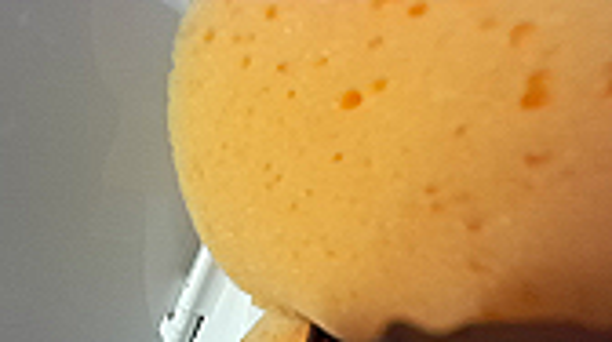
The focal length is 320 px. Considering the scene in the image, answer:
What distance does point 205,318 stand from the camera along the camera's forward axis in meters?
0.275
